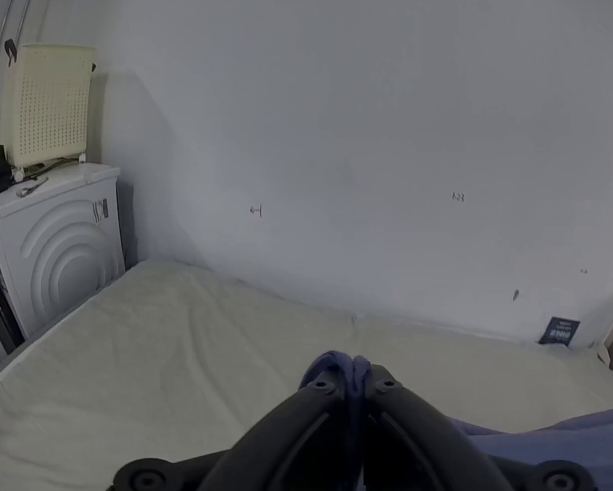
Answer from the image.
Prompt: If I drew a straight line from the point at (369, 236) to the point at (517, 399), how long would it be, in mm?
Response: 701

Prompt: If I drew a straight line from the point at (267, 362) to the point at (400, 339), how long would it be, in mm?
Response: 420

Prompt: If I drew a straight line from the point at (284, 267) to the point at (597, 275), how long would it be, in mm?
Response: 1241

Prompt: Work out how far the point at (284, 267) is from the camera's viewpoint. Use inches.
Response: 40.6

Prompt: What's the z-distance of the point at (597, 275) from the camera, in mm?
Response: 696

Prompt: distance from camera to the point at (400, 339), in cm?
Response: 83.1

